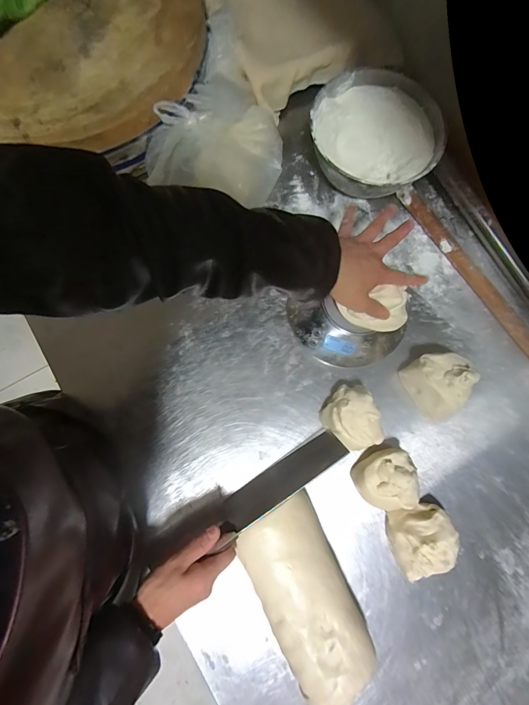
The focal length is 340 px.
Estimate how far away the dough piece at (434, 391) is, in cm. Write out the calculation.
Edges: (412, 401), (470, 362)
Actual size ≈ 10.4 cm
Size in the image = √((470 − 412)² + (401 − 362)²) = 70 px
Depth = focal length × actual size ÷ size in the image = 340 × 10.4 ÷ 70 = 50.5 cm
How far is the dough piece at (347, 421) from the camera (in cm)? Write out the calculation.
Edges: (351, 381), (351, 451)
Actual size ≈ 10.4 cm
Size in the image = 451 − 381 = 70 px
Depth = focal length × actual size ÷ size in the image = 340 × 10.4 ÷ 70 = 50.5 cm
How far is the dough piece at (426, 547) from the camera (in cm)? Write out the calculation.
Edges: (420, 503), (442, 574)
Actual size ≈ 10.5 cm
Size in the image = √((442 − 420)² + (574 − 503)²) = 74 px
Depth = focal length × actual size ÷ size in the image = 340 × 10.5 ÷ 74 = 48.2 cm
